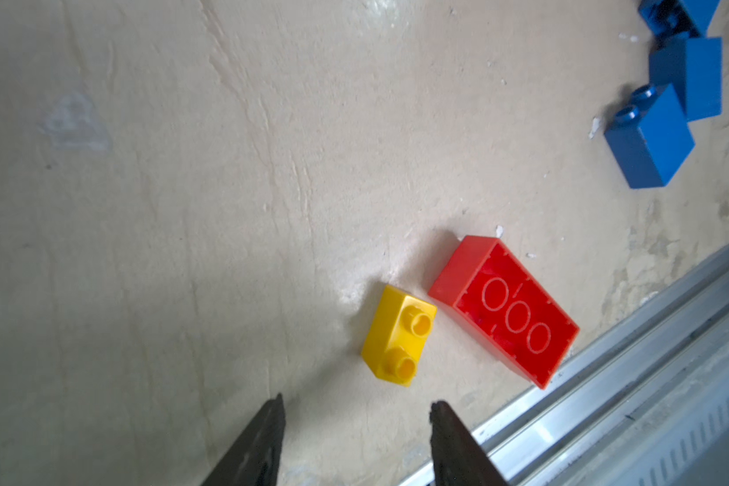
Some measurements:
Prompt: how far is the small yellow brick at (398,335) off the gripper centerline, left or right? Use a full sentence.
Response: In the left-right direction, the small yellow brick at (398,335) is displaced from the claw by 1.4cm to the right.

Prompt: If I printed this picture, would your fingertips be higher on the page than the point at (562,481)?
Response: Yes.

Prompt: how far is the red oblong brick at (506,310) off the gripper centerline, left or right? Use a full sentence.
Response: In the left-right direction, the red oblong brick at (506,310) is displaced from the claw by 5.9cm to the right.

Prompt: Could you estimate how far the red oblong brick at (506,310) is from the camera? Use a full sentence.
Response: In this image, the depth of the red oblong brick at (506,310) is roughly 12.1cm.

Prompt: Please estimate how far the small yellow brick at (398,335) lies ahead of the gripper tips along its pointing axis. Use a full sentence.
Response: The approach-axis offset between the TCP and the small yellow brick at (398,335) is 2.4cm.

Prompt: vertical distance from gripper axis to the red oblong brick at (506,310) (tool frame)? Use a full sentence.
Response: In the wrist camera image, the vertical offset of the red oblong brick at (506,310) from the gripper's pointing line is 1.3cm up.

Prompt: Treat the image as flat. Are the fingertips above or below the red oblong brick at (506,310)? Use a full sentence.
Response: The fingertips appear below the red oblong brick at (506,310) in the image.

